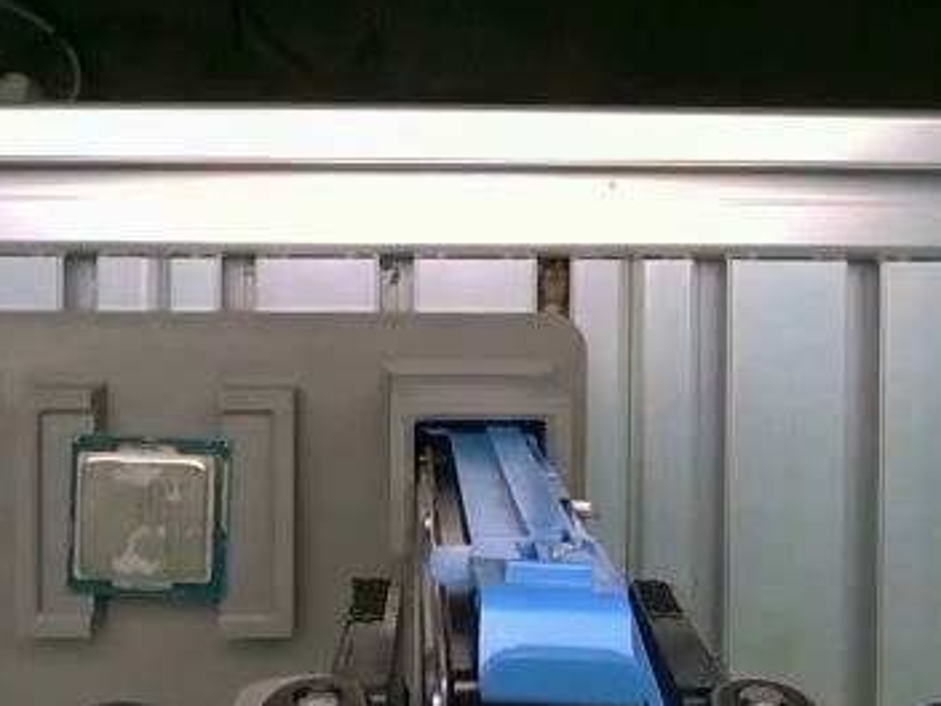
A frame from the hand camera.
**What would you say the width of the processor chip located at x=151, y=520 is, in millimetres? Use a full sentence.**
The physical width of the processor chip located at x=151, y=520 comes out to 36 millimetres.

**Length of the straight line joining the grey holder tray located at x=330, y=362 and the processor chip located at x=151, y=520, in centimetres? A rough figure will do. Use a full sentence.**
The processor chip located at x=151, y=520 lies at a distance from the grey holder tray located at x=330, y=362 of about 6 centimetres.

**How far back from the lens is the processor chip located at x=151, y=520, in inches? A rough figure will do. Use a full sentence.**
The processor chip located at x=151, y=520 sits 10 inches from the camera.

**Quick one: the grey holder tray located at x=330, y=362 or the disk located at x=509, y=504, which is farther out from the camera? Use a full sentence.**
Between the disk located at x=509, y=504 and the grey holder tray located at x=330, y=362, the object deeper in the scene is the grey holder tray.

